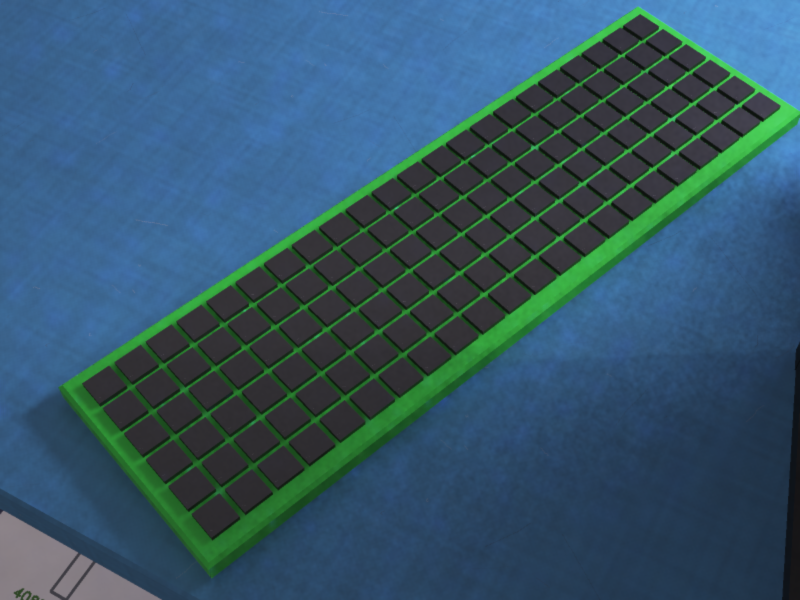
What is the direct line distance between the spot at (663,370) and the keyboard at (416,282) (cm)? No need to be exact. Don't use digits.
Fourteen centimetres
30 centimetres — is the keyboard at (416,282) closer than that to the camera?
Nope
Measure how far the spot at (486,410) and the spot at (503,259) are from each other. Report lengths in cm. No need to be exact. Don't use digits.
Nine centimetres
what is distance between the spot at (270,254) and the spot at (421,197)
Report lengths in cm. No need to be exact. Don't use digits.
Nine centimetres
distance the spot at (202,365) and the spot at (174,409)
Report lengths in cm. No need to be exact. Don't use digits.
Three centimetres
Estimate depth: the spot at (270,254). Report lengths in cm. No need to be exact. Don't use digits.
Sixty-two centimetres
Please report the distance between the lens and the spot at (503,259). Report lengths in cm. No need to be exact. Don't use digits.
Sixty-one centimetres
